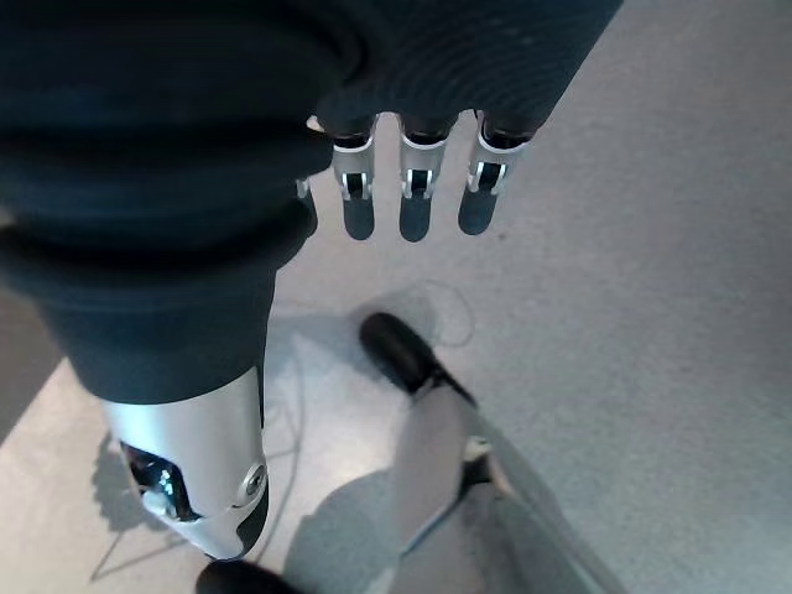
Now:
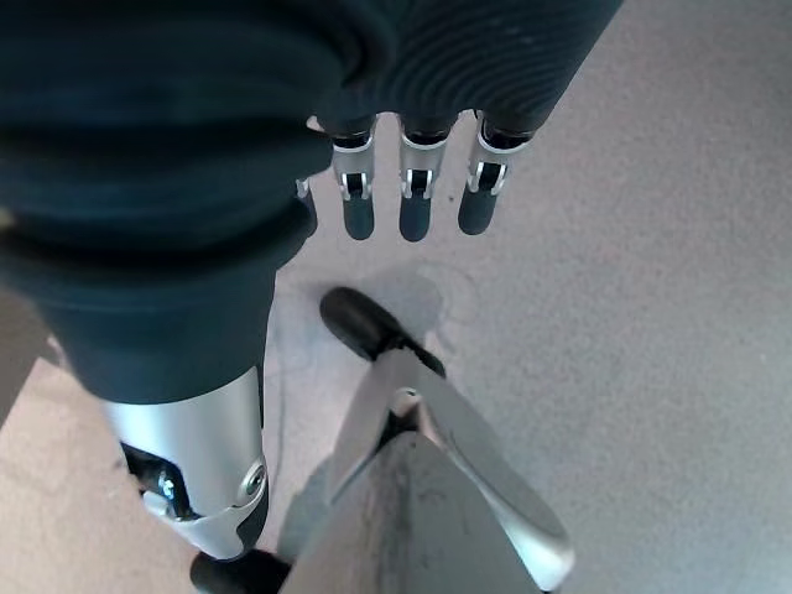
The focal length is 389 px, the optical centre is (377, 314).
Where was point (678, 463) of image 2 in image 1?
[704, 531]
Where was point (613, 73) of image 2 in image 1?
[668, 135]
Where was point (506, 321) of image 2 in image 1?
[542, 365]
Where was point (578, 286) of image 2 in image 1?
[618, 339]
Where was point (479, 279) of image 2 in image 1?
[518, 320]
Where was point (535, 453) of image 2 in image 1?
[559, 504]
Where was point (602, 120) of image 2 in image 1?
[654, 179]
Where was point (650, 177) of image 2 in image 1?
[698, 240]
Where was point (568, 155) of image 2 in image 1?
[618, 209]
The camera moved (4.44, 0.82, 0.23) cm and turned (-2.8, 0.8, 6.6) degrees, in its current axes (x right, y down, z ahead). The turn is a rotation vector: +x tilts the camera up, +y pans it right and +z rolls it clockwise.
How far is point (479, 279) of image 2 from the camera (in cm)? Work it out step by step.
Match in image 1: (518, 320)
Lens distortion: small
Without the rotation = (518, 320) rotated by (2.8, -0.8, -6.6) degrees = (511, 285)
Disparity in x = 511 − 479 = 32 px
Pixels from centre = 511 − 377 = 134 px
Depth = (focal length × move right − pixels from centre × move ahead) / disparity = (389 × 4.44 − 134 × 0.23) / 32 = (1727.16 − 30.82) / 32 = 1696.34 / 32 = 53.0 cm
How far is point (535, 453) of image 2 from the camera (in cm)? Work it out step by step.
Match in image 1: (559, 504)
Lens distortion: small
Without the rotation = (559, 504) rotated by (2.8, -0.8, -6.6) degrees = (568, 459)
Disparity in x = 568 − 535 = 33 px
Pixels from centre = 568 − 377 = 191 px
Depth = (focal length × move right − pixels from centre × move ahead) / disparity = (389 × 4.44 − 191 × 0.23) / 33 = (1727.16 − 43.93) / 33 = 1683.23 / 33 = 51.0 cm
